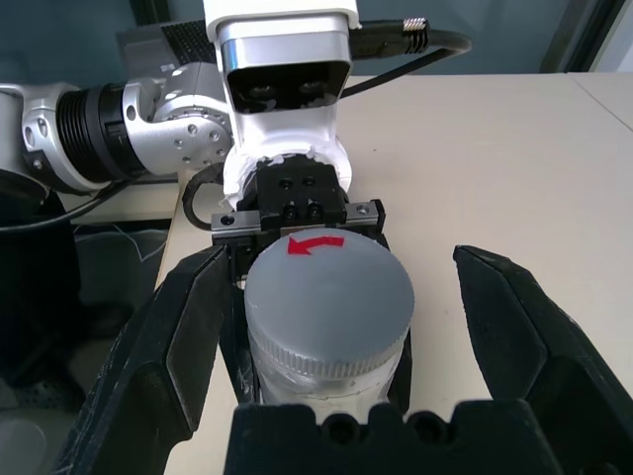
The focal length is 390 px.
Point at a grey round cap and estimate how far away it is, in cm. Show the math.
Position in the image: (328, 296)
Edges: (246, 293), (412, 312)
Apparent span = sqrt((412 - 246)^2 + (312 - 293)^2) = 167 px
Physical span: about 4.4 cm
Depth = focal length * physical span / apparent span = 390 * 4.4 / 167 = 10.3 cm
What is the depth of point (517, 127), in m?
0.539
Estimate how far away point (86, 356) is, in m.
0.891
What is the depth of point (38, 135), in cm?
20.5
